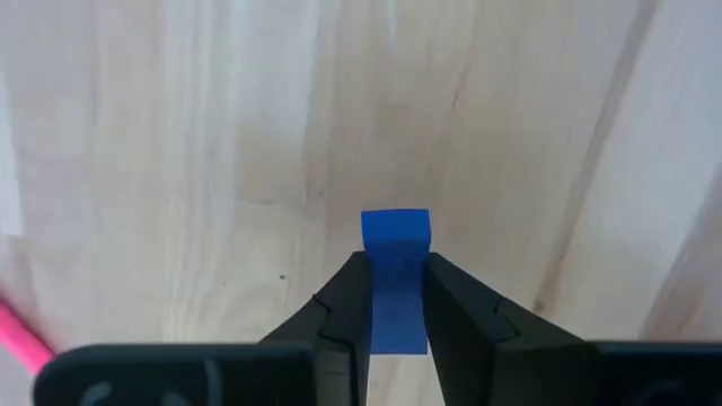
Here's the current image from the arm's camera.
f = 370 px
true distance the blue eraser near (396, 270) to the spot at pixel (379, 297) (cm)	1.0
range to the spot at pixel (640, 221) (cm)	12.8
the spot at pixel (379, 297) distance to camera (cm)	10.3
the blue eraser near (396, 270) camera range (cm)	9.9
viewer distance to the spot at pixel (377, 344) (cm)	10.9
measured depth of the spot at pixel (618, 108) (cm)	11.6
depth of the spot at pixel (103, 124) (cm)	11.5
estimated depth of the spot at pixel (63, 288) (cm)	13.3
